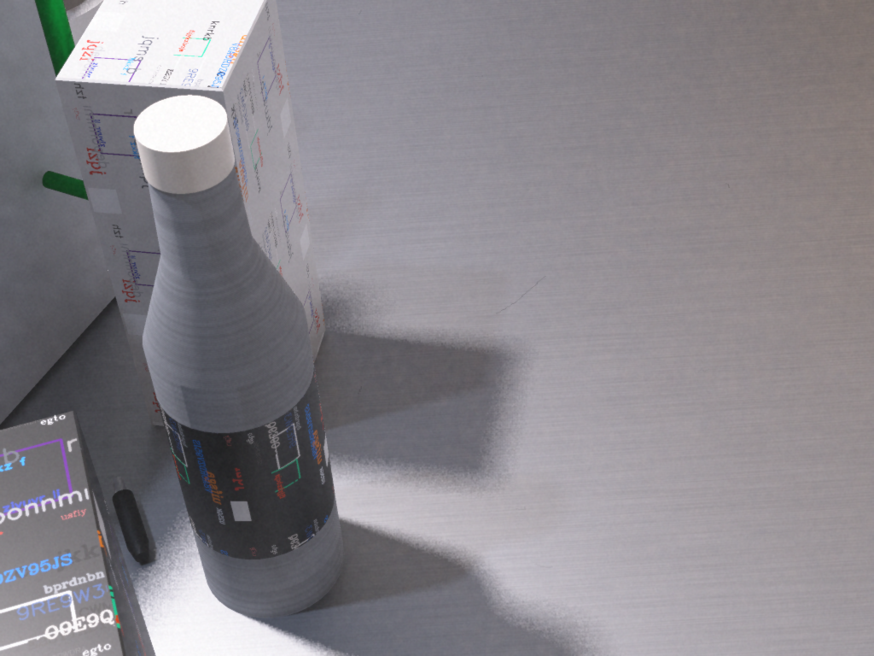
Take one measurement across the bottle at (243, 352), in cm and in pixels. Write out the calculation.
Physical size ≈ 5.8 cm
Endpoints: (151, 377), (308, 335)
Size in pixels = √((308 - 151)² + (377 - 335)²) = 163 px
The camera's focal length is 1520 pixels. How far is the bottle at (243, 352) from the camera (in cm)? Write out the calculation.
Depth = focal length × physical size / size in pixels = 1520 × 5.8 / 163 = 54.1 cm
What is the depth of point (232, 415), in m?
0.54
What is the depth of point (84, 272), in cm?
74.1
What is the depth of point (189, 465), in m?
0.57
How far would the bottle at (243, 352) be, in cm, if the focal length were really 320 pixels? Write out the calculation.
Depth = focal length × physical size / size in pixels = 320 × 5.8 / 163 = 11.4 cm
